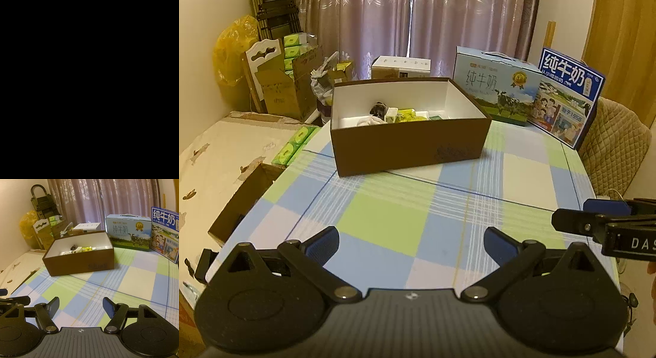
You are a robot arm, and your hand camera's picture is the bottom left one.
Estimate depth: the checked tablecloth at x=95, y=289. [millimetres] ~426 mm
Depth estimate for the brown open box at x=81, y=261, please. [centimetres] ~47.3 cm
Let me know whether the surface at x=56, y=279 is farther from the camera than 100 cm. Nope
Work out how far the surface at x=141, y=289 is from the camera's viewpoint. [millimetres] ~384 mm
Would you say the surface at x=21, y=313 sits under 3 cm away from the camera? Nope
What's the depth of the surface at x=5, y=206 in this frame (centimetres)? ~99.5 cm
